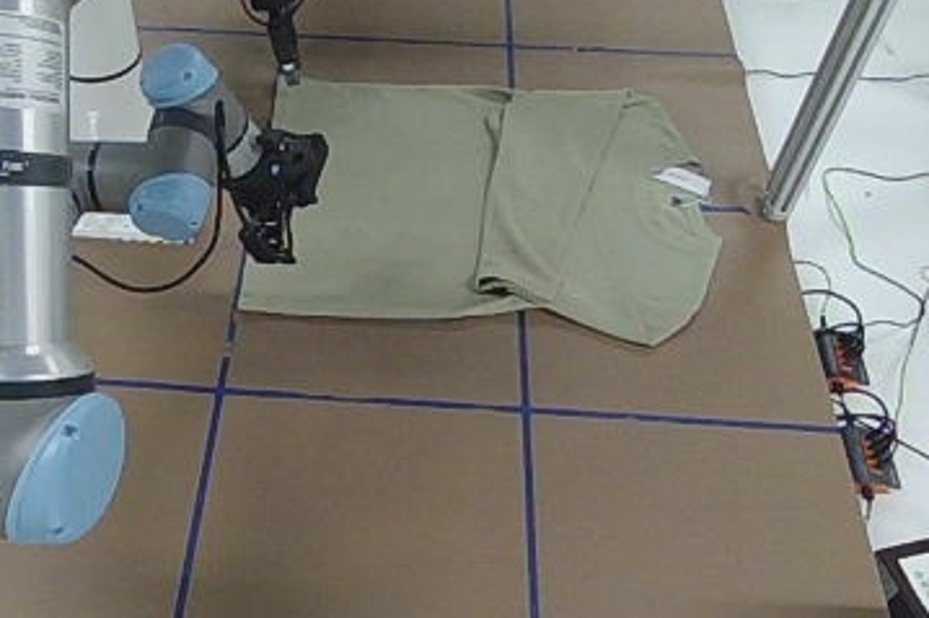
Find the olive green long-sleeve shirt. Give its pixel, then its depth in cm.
(588, 205), 145.3 cm
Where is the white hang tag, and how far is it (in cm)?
(674, 174), 148.7 cm
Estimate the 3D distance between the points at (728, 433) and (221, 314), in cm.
69.1
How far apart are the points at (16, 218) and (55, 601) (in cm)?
55.0
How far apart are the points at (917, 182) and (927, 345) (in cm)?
39.2
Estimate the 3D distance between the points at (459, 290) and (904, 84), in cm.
110.6
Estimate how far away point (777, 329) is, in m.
1.31
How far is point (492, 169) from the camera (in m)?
1.49
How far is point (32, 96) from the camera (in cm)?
65.1
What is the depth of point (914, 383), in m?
1.39
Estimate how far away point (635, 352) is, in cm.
129.1
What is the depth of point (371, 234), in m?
1.42
